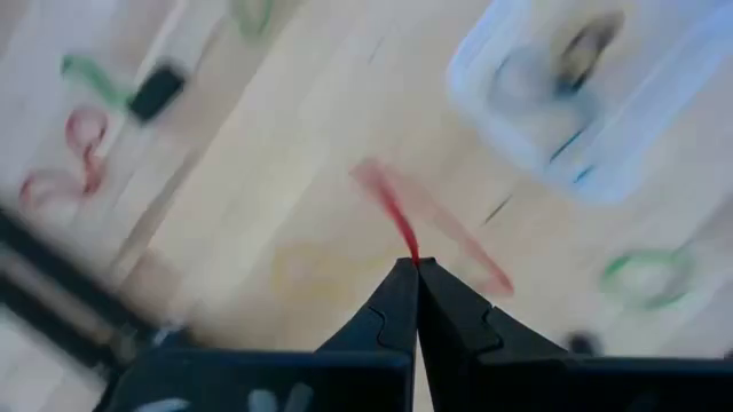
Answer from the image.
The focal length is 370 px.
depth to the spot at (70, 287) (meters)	0.352
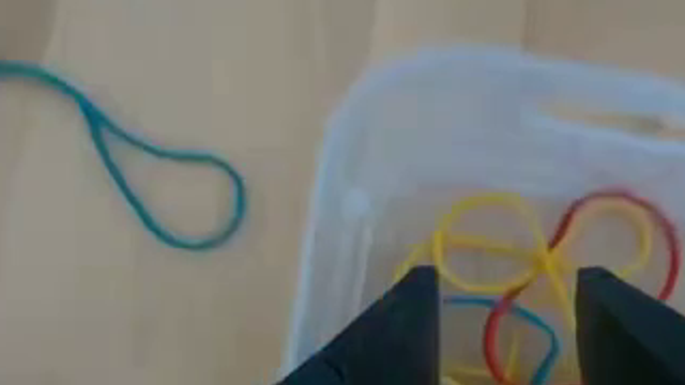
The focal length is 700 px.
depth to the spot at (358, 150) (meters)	0.207
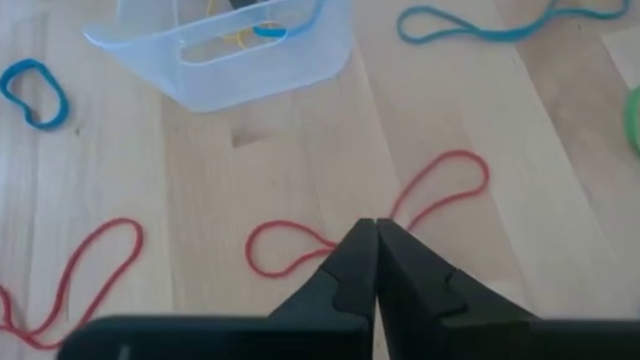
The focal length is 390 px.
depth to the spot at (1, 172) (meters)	0.283
